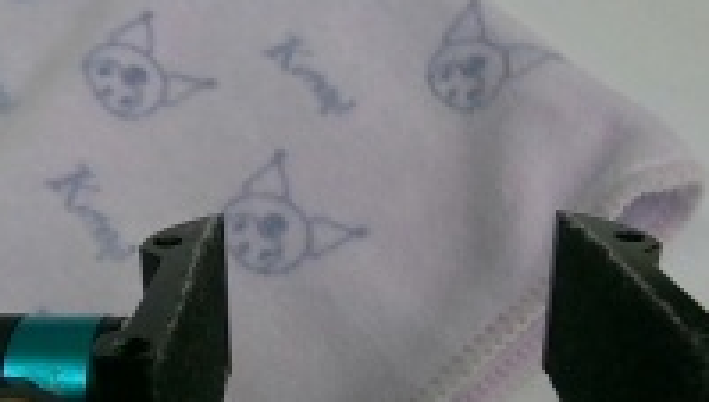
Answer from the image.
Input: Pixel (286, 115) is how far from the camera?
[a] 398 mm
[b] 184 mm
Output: b
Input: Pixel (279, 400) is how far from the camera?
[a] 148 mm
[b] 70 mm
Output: a
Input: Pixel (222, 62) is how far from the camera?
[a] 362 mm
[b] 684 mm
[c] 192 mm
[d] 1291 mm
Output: c
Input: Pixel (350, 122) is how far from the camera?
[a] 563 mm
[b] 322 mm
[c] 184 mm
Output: c
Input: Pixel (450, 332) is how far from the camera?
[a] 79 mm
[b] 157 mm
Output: b
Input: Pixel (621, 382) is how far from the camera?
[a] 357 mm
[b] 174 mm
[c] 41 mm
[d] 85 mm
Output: d
